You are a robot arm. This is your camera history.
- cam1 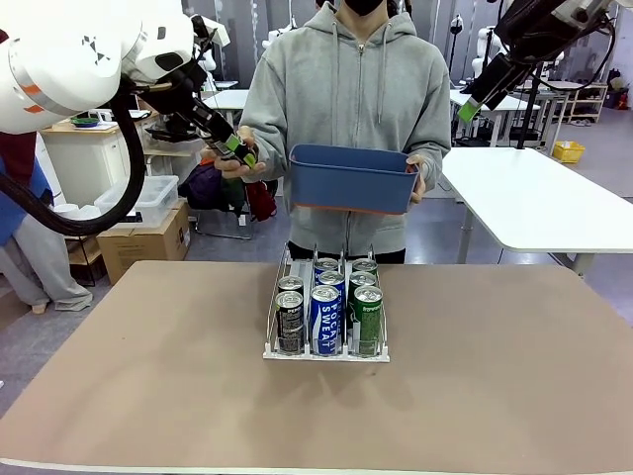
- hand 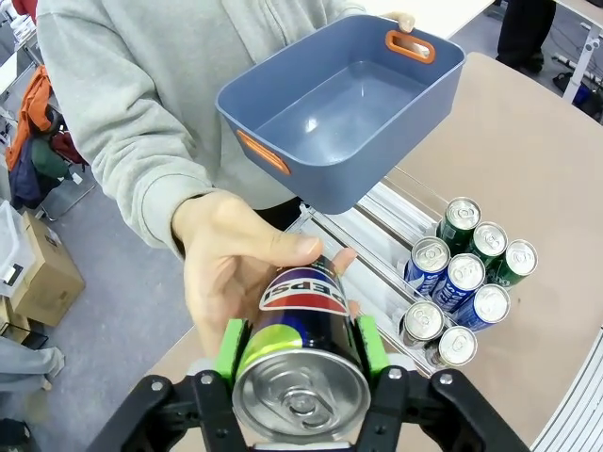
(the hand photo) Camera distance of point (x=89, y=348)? 1535 mm
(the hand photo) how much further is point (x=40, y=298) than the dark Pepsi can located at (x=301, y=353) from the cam 1360 mm
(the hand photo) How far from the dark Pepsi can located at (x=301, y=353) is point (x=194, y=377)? 38 mm
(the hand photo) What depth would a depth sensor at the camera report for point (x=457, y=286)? 399 mm
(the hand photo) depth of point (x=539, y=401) 416 mm
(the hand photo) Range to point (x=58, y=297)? 1571 mm
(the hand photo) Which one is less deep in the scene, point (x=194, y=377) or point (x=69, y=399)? point (x=194, y=377)
